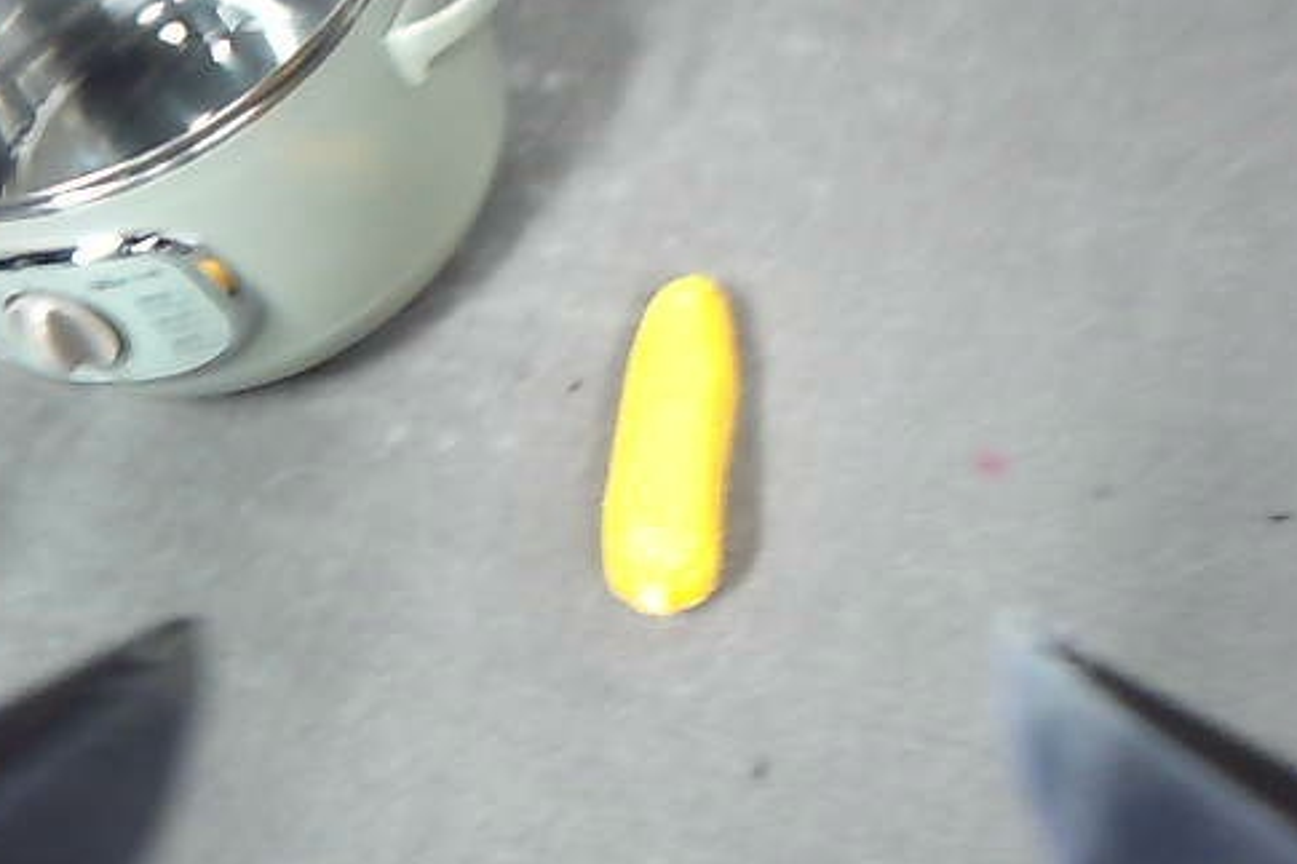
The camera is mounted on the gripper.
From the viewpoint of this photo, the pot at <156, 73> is 55.1 centimetres away.
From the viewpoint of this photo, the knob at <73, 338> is 42.6 centimetres away.
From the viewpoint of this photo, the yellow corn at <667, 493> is 40.6 centimetres away.
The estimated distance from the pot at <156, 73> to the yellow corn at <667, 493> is 32.5 centimetres.
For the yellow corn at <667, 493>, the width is 4.0 centimetres.
